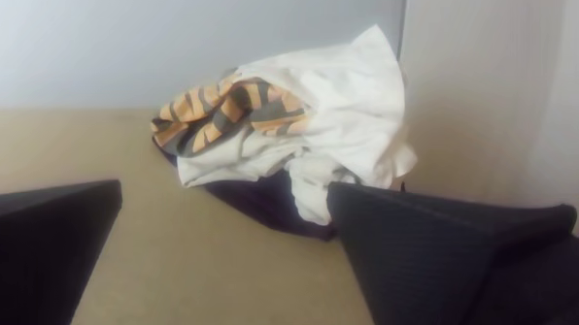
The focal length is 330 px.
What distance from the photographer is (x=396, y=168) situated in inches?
11.19

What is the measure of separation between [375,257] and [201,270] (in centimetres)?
19.7

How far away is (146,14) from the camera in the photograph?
0.536 m

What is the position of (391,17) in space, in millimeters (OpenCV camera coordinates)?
(253, -328, 714)

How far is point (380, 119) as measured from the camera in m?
0.271

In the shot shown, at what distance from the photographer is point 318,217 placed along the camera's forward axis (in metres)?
0.293

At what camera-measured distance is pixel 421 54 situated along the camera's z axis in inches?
31.08

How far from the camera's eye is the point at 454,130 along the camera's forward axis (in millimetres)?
970

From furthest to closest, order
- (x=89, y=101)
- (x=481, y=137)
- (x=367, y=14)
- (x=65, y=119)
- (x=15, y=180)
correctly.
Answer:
(x=481, y=137) > (x=367, y=14) > (x=89, y=101) > (x=65, y=119) > (x=15, y=180)

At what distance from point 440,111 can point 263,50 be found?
0.569 m

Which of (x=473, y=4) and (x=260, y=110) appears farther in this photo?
(x=473, y=4)

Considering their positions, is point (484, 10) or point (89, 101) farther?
point (484, 10)

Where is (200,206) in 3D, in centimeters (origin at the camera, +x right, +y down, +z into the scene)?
(-8.7, 4.5, 32.4)

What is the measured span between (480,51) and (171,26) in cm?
87.9

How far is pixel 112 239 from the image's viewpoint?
0.258 m

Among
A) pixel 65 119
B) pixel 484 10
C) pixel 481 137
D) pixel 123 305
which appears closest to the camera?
pixel 123 305

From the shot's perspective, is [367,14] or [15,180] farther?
[367,14]

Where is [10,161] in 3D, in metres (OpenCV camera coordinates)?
(-0.340, 0.015, 0.308)

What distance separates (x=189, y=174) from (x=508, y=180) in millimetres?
1461

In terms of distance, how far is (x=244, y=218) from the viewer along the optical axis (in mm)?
318

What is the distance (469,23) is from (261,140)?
819mm

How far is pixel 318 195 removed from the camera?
0.296 m

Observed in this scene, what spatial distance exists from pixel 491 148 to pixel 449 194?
9.47 inches
